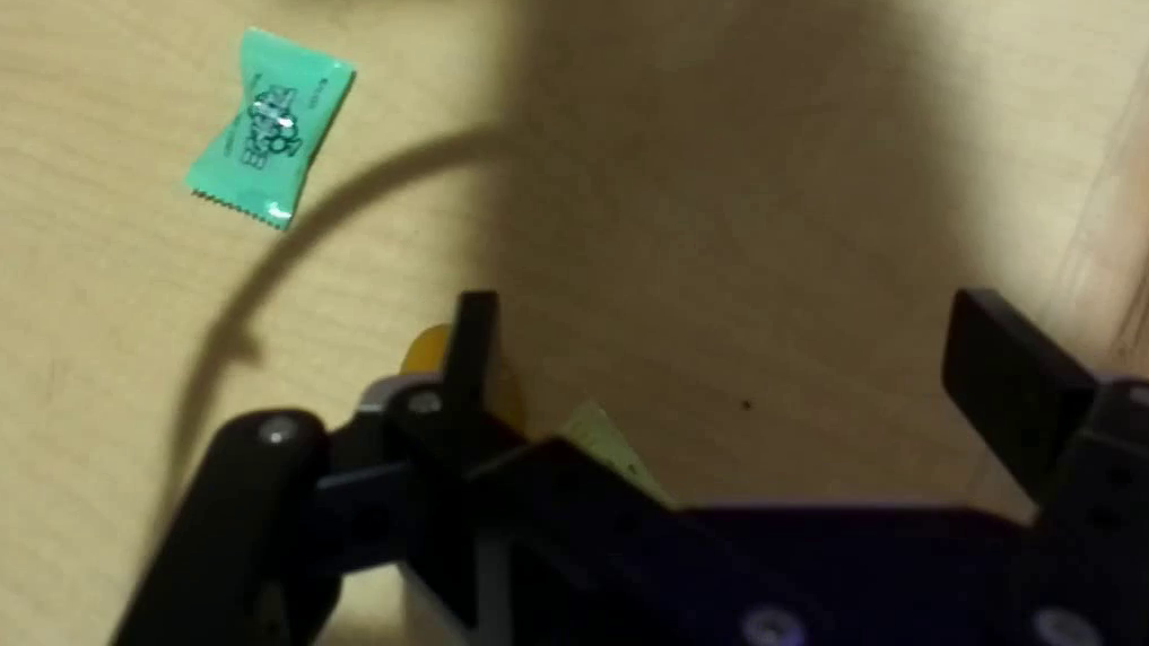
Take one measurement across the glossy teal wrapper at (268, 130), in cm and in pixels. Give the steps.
True size ~ 5.7 cm
Endpoints: (236, 210), (303, 47)
Apparent size = sqrt((303 - 236)**2 + (210 - 47)**2) = 176 px
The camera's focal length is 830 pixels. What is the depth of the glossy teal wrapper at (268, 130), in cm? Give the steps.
Distance = focal length * true size / apparent size = 830 * 5.7 / 176 = 26.9 cm
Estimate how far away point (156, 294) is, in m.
0.267
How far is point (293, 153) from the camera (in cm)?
26.3
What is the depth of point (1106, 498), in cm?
8.9
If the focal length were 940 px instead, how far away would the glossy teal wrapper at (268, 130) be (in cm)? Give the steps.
Distance = focal length * true size / apparent size = 940 * 5.7 / 176 = 30.4 cm
